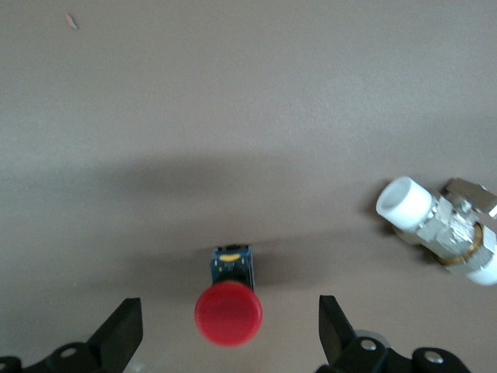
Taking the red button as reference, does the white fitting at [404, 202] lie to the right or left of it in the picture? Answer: right
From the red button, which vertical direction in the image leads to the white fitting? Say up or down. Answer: up
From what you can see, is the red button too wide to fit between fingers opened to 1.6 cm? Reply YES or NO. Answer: YES
